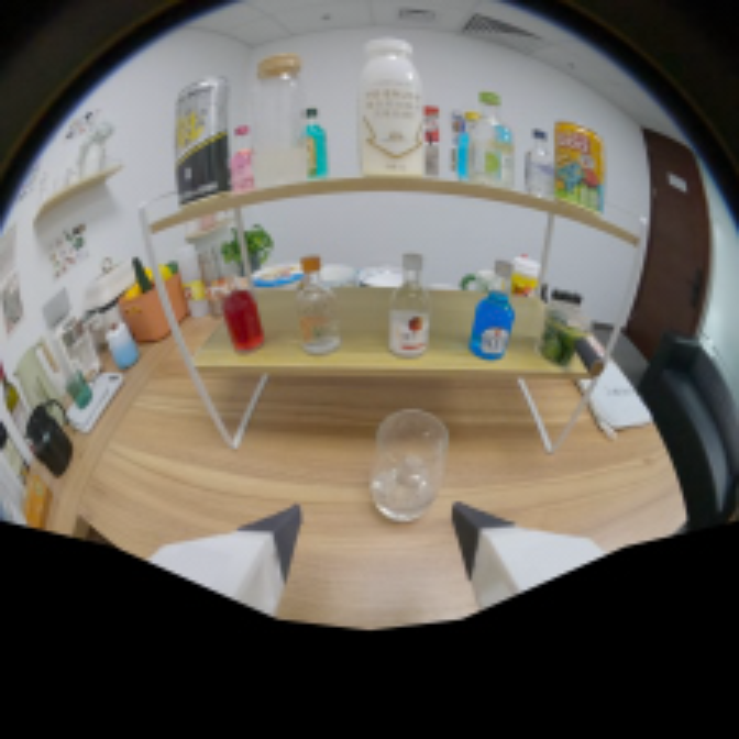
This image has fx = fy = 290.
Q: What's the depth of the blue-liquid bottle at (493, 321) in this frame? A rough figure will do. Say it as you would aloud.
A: Twenty-five centimetres.
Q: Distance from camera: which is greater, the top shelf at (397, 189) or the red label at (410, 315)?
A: The red label.
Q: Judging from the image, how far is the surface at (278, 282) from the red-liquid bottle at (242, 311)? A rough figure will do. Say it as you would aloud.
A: Thirty-eight centimetres.
